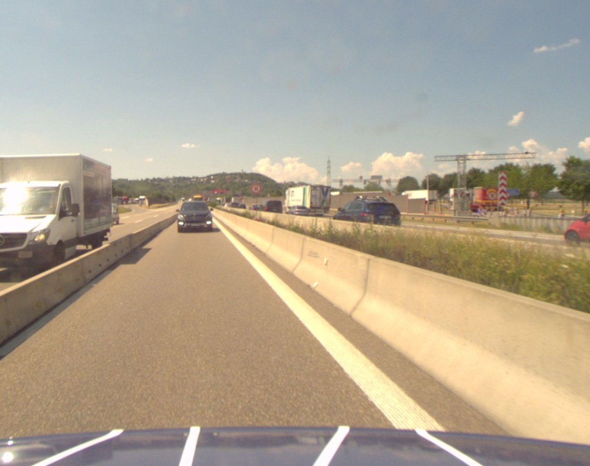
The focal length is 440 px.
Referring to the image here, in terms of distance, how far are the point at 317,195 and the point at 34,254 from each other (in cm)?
4955

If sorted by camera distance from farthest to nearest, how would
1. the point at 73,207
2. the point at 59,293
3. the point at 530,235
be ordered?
the point at 530,235, the point at 73,207, the point at 59,293

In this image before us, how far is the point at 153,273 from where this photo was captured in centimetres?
1036

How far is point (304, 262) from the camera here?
907cm

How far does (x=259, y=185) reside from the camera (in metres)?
32.4

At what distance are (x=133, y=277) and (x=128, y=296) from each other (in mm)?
2111

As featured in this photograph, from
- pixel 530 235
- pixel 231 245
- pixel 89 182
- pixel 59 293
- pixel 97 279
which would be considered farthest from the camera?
pixel 530 235

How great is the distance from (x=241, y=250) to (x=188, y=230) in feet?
38.3

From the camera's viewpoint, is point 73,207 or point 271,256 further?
point 271,256

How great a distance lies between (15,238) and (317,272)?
20.6ft

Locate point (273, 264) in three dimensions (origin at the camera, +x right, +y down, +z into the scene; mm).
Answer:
(-655, 798, 11338)

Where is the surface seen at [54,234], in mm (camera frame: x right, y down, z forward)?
(-5474, 73, 9055)

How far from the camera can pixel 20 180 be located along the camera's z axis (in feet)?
34.2

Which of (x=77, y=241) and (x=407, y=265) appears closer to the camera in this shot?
(x=407, y=265)

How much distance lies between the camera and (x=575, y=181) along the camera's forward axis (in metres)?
65.1

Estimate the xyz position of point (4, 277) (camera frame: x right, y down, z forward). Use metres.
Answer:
(-7.09, 1.14, 9.51)

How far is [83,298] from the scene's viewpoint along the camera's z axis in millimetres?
7483

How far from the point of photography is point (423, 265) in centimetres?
723

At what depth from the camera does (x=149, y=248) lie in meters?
15.5

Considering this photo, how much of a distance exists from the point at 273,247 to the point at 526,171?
83359 mm

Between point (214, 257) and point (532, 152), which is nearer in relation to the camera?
point (214, 257)

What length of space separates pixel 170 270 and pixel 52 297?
4.51 m

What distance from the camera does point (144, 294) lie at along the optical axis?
25.8 feet
